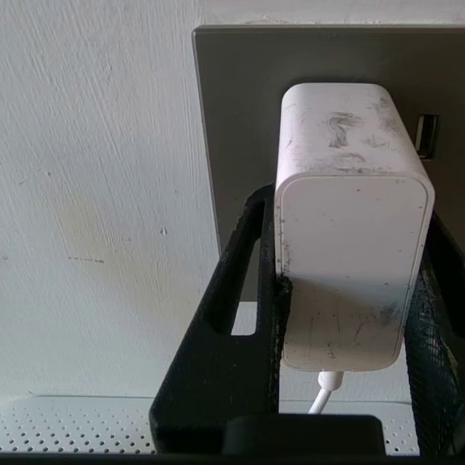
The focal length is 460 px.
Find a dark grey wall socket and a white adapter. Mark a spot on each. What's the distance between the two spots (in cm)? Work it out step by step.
Dark grey wall socket: pixel (456, 73), depth ≈ 12.1 cm
White adapter: pixel (354, 189), depth ≈ 8.6 cm
Gap in the image plane ≈ 4.6 cm
Depth gap = 12.1 − 8.6 = 3.5 cm
Distance = √(gap in the image plane² + depth gap²) = √(4.6² + 3.5²) = 5.8 cm
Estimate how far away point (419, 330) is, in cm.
9.2
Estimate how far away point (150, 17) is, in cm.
12.6
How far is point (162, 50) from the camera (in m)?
0.130
